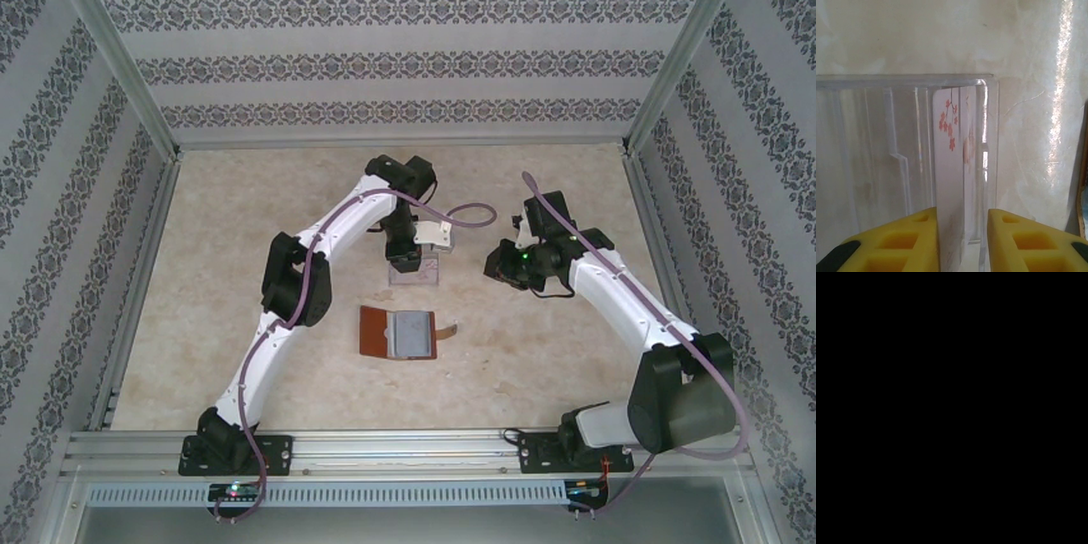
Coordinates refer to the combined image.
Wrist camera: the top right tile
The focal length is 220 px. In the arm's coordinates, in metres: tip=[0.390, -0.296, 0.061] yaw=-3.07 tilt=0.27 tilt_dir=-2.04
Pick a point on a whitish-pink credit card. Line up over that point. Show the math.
Whitish-pink credit card: at (953, 170)
Spot straight below the gripper: (965, 216)
Error right in the picture ~ -0.004 m
Error up in the picture ~ 0.023 m
Picture right, in the arm's axes = (cos(yaw), sin(yaw)) = (cos(-3.07), sin(-3.07)) = (-0.997, -0.072)
Picture up, in the arm's axes = (-sin(yaw), cos(yaw)) = (0.072, -0.997)
Move = error right * picture right + error up * picture up = -0.004 * (-0.997, -0.072) + 0.023 * (0.072, -0.997) = (0.006, -0.023) m
New position = tip + move = (0.390, -0.296) + (0.006, -0.023) = (0.396, -0.319) m
Length of the move = sqrt(0.006**2 + (-0.023)**2) = 0.024 m
Lined up before the move (within 0.02 m)? 0.024 >= 0.02, so no
